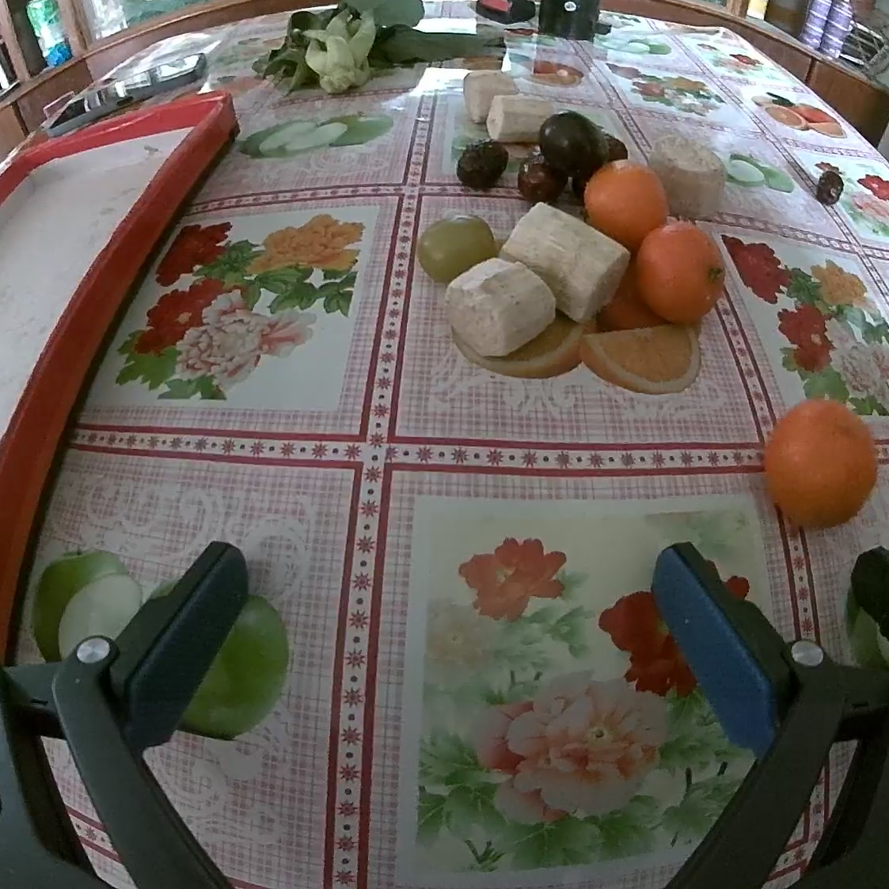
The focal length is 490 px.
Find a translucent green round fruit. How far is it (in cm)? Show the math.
Position in the image: (457, 246)
Edge pixels: (420, 265), (488, 225)
Apparent size = √((488 - 420)² + (265 - 225)²) = 79 px
Real size ≈ 2.6 cm
Distance = focal length · real size / apparent size = 490 · 2.6 / 79 = 16.1 cm
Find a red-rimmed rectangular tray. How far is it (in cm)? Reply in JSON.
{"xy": [61, 335], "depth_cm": 11.6}
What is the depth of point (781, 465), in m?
0.108
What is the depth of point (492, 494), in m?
0.122
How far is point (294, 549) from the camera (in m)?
0.113
